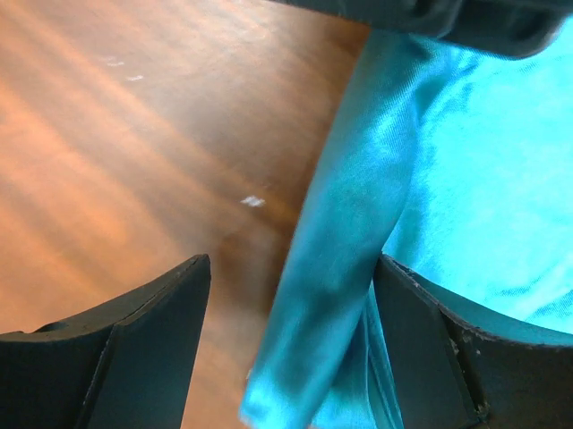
Relative to the end effector, the cloth located at x=444, y=170 falls on the right.
Ignoring sideways offset, the cloth located at x=444, y=170 is ahead of the fingertips along the tool axis by three centimetres.
